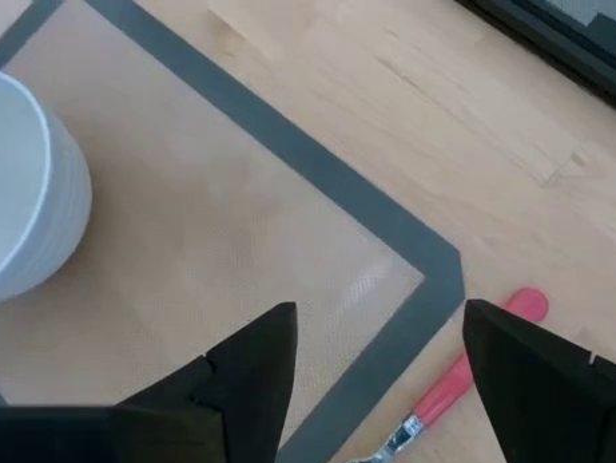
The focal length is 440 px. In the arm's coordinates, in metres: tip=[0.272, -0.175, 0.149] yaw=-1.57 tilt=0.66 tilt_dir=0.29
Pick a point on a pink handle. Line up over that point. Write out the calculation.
Pink handle: pixel (463, 388)
Going straight down, the gripper lands at: (411, 342)
Offset right in the picture ≈ 0.027 m
Offset up in the picture ≈ -0.025 m
Picture right, in the arm's axes = (cos(yaw), sin(yaw)) = (cos(-1.57), sin(-1.57)) = (0.001, -1.000)
Picture up, in the arm's axes = (-sin(yaw), cos(yaw)) = (1.000, 0.001)
Move = offset right × picture right + offset up × picture up = 0.027 × (0.001, -1.000) + (-0.025) × (1.000, 0.001) = (-0.025, -0.027) m
Target = tip + move = (0.272, -0.175) + (-0.025, -0.027) = (0.247, -0.202) m
Length of the move = √((-0.025)² + (-0.027)²) = 0.037 m
Lined up before the move (within 0.02 m)? 0.037 ≥ 0.02, so no
